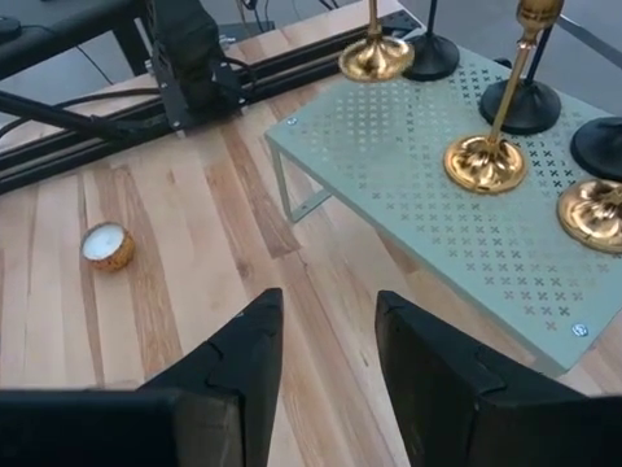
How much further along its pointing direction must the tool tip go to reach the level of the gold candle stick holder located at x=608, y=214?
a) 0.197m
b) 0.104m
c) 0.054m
a)

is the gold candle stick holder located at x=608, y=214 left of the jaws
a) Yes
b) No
b)

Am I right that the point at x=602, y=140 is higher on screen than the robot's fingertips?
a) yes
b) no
a)

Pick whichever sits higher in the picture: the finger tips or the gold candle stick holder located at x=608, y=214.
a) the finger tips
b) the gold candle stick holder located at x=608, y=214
b)

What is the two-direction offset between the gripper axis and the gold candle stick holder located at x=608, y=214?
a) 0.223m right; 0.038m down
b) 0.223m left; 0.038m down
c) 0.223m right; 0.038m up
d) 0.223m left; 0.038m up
a)

